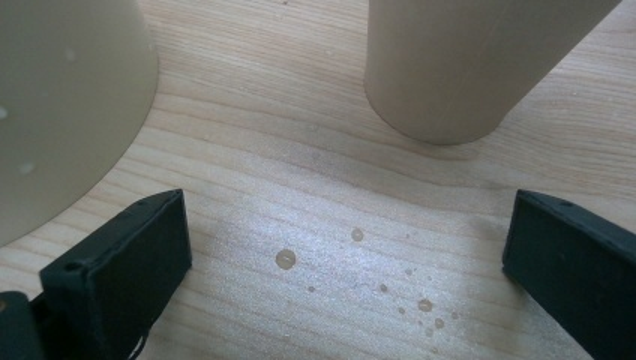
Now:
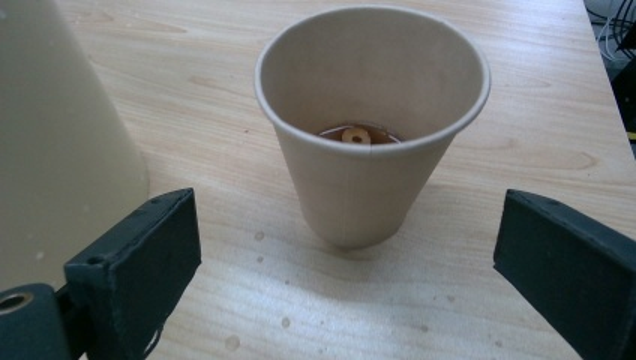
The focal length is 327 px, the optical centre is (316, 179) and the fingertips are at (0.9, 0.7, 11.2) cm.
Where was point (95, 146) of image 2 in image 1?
out of view
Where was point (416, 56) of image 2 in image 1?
out of view
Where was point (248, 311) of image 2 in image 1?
[306, 219]
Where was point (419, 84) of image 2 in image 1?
out of view
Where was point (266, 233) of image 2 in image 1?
[321, 123]
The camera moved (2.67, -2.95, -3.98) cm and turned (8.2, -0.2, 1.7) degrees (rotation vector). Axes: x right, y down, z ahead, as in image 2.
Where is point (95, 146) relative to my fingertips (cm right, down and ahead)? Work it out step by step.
Match in image 1: out of view, so can't triangulate
Depth by eye ≈ 13.1 cm
Right of the camera ≈ -9.0 cm
Down from the camera ≈ -1.4 cm
From the fingertips = (right, down, depth) - fingertips = (-9.0, -1.4, 13.1) - (0.9, 0.7, 11.2) = (-9.9, -2.1, 1.9) cm
If I closed now, would that point be between the fingertips? no
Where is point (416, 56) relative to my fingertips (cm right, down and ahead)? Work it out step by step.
Match in image 1: out of view, so can't triangulate
Depth by eye ≈ 13.1 cm
Right of the camera = (x - centre x) · depth / focal length = (416 - 316) · 13.1 / 327 = 4.0 cm
Down from the camera = (y - centre y) · depth / focal length = (56 - 179) · 13.1 / 327 = -4.9 cm
From the fingertips = (right, down, depth) - fingertips = (4.0, -4.9, 13.1) - (0.9, 0.7, 11.2) = (3.1, -5.6, 1.9) cm
If I closed now, would that point be between the fingertips? no
